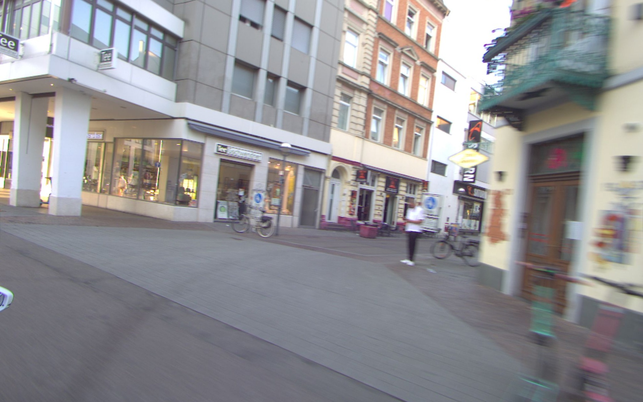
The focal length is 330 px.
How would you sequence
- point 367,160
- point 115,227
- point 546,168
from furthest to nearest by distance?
point 367,160 → point 115,227 → point 546,168

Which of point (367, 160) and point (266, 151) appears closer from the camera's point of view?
point (266, 151)

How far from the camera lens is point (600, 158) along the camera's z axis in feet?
17.0

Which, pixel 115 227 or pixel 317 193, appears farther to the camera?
pixel 317 193

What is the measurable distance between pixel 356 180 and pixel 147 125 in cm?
1153

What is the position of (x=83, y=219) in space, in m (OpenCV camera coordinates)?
(-8.26, 0.33, 11.41)

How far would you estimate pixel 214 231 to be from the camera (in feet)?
41.1

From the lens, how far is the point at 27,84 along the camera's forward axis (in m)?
11.1

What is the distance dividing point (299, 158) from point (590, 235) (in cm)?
1382

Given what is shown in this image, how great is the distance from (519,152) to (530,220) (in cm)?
140

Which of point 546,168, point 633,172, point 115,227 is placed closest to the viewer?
point 633,172

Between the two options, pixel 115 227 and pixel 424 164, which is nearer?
pixel 115 227

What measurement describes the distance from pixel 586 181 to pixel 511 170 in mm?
1867

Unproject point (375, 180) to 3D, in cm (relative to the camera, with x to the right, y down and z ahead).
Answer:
(353, -190, 2229)

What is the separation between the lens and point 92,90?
10.9 metres

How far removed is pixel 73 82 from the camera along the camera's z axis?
10183mm

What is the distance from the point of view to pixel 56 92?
11.2m

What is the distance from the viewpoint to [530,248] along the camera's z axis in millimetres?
6840

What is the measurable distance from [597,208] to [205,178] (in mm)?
13123

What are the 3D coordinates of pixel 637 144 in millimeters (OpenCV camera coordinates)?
(4431, -891, 4656)

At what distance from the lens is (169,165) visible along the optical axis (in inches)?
722

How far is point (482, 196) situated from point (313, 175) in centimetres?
2127

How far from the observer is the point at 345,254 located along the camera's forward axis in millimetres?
10666
